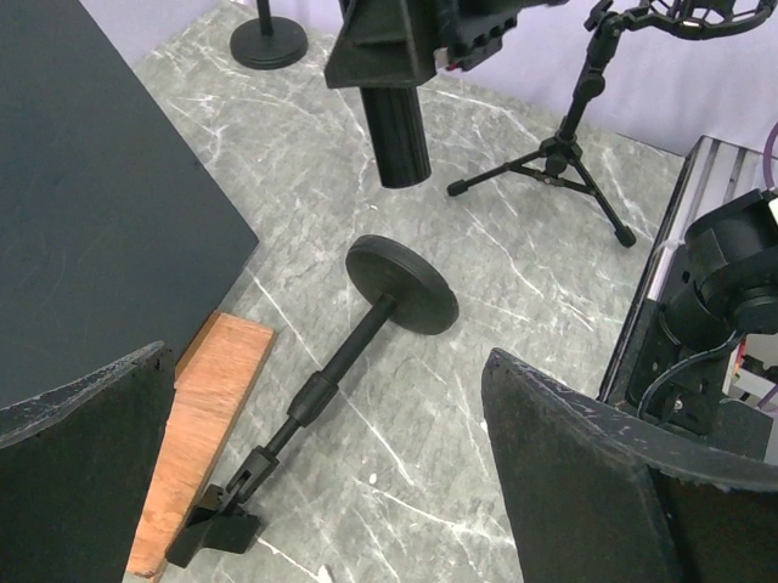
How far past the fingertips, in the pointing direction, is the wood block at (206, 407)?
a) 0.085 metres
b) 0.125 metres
b

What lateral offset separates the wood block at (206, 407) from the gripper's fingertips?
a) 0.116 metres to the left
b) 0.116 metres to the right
a

